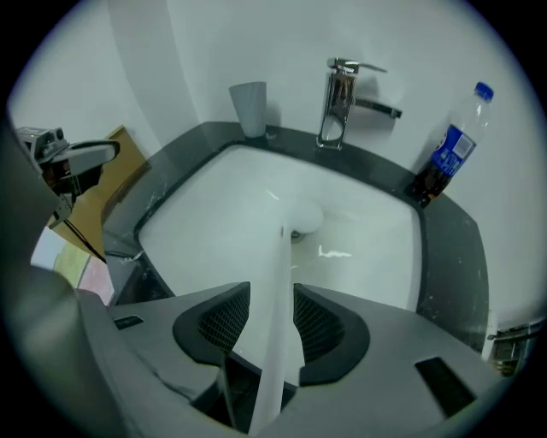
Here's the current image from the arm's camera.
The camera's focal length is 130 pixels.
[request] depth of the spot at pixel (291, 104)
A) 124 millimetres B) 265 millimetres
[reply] B
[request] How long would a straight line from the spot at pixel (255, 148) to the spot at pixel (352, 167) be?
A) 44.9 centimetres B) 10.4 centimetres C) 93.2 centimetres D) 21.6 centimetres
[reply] D
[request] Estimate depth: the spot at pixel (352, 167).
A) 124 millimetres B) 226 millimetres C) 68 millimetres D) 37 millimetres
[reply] B
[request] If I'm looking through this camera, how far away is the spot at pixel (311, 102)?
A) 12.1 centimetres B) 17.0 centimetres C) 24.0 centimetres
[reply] C
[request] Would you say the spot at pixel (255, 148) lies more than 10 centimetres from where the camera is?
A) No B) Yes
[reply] B
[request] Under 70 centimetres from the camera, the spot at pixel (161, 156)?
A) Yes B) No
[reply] A
